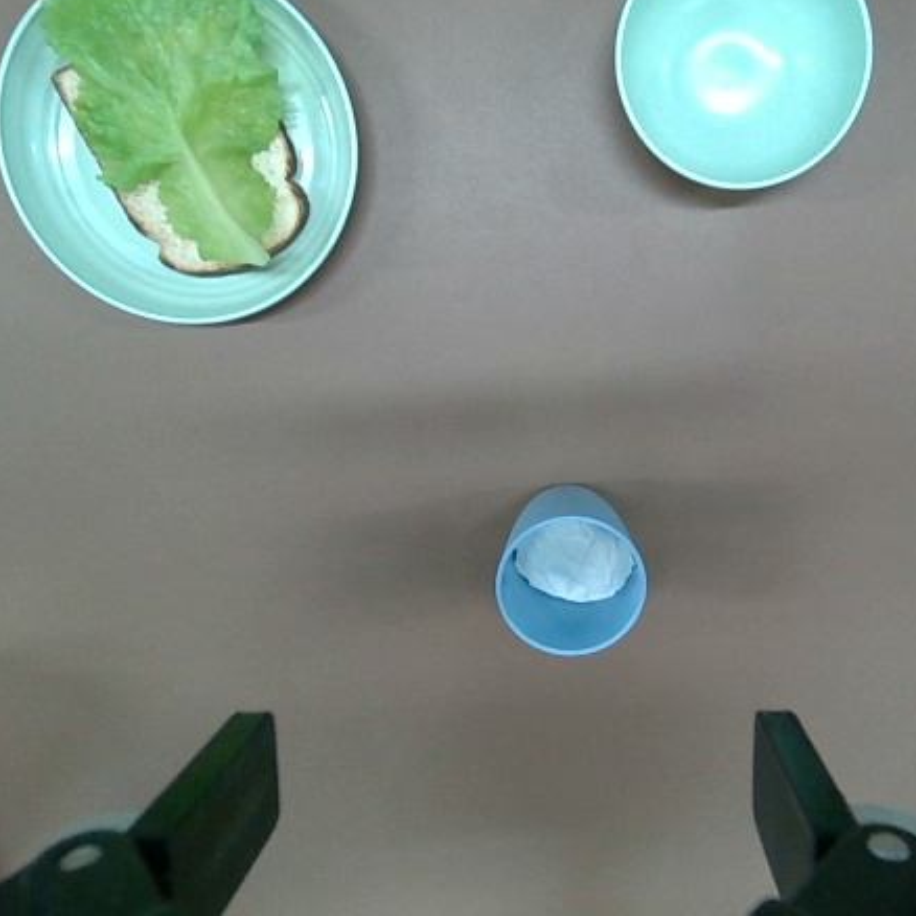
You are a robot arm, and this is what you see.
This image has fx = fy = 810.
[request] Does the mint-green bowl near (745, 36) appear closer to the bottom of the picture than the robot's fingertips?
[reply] No.
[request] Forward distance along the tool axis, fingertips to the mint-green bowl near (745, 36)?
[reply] I'd say 32.4 cm.
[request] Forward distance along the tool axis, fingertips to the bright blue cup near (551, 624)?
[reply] I'd say 29.2 cm.
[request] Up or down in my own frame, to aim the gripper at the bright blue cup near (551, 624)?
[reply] Shift down.
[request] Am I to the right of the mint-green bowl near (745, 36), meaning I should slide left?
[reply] no
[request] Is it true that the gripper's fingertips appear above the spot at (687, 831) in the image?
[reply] Yes.
